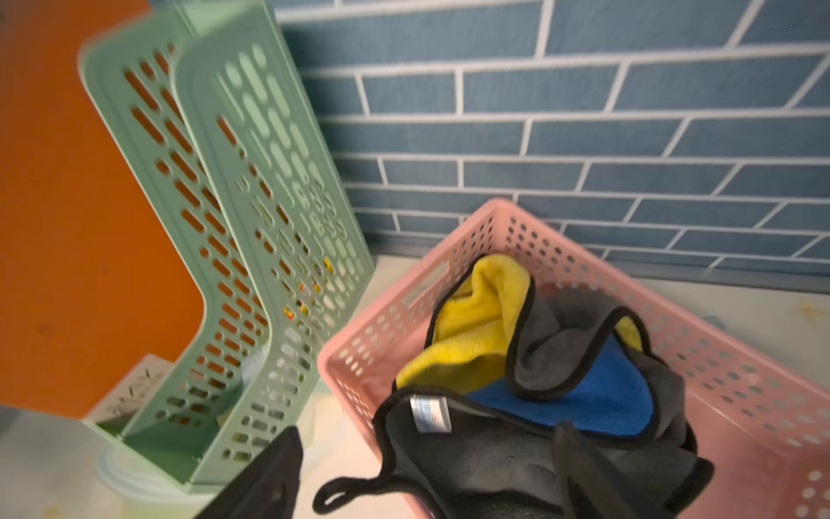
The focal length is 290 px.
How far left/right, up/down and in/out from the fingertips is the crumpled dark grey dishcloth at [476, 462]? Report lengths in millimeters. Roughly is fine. Right 44 millimeters, down 142 millimeters and forward 80 millimeters
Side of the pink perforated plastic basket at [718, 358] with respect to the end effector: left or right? Right
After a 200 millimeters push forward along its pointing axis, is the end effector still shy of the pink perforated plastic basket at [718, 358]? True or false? False
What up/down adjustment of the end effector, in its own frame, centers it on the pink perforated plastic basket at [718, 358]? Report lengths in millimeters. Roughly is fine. Down 82 millimeters
